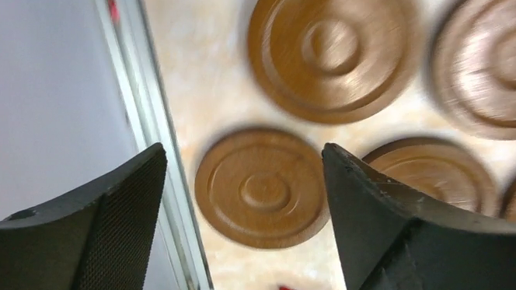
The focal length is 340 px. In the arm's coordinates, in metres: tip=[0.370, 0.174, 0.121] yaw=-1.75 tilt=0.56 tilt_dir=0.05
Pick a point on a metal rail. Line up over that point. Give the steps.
Metal rail: at (142, 116)
Going straight down, the gripper lands at: (263, 93)
Offset right in the image ≈ -0.106 m
Offset up in the image ≈ -0.032 m
Image right, in the arm's axes = (cos(yaw), sin(yaw)) = (cos(-1.75), sin(-1.75)) = (-0.178, -0.984)
Image up, in the arm's axes = (-sin(yaw), cos(yaw)) = (0.984, -0.178)
Move = offset right · image right + offset up · image up = -0.106 · (-0.178, -0.984) + (-0.032) · (0.984, -0.178) = (-0.013, 0.110) m
New position = tip + move = (0.370, 0.174) + (-0.013, 0.110) = (0.357, 0.284) m
Distance to move = √((-0.013)² + 0.110²) = 0.111 m
Lined up to begin with (within 0.02 m)? 0.111 ≥ 0.02, so no
